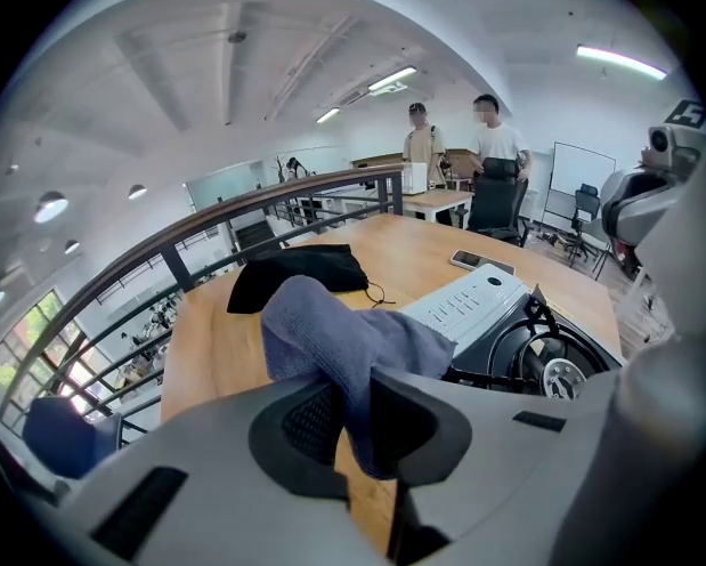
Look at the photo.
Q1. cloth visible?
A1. yes

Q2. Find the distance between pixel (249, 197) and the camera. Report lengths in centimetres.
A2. 57.8 centimeters from the camera.

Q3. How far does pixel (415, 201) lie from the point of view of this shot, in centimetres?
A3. Around 113.6 centimeters.

